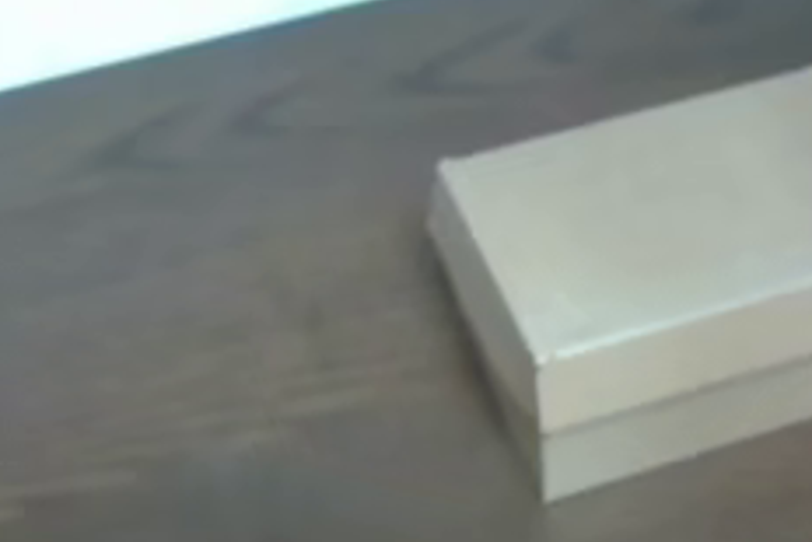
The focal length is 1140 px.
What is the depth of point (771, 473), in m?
0.533
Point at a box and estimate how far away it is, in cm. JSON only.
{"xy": [708, 260], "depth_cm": 47.1}
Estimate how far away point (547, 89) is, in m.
0.715
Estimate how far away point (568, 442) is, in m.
0.494
